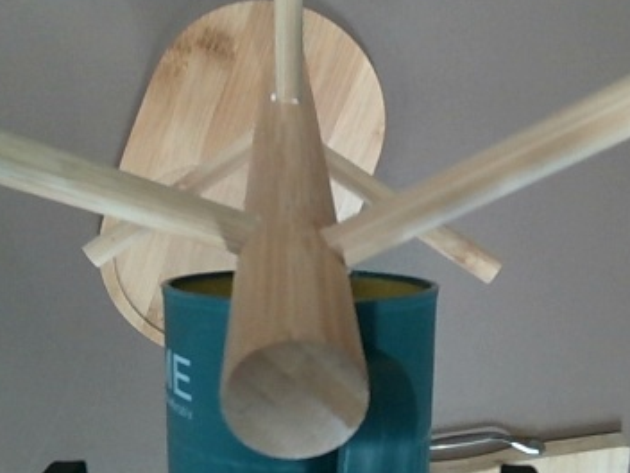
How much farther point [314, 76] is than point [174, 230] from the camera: 221 mm.
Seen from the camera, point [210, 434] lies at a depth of 173 mm.
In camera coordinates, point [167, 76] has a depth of 365 mm.
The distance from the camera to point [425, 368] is 176 mm.
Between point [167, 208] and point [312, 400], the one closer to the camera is point [312, 400].
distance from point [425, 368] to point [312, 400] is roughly 71 mm
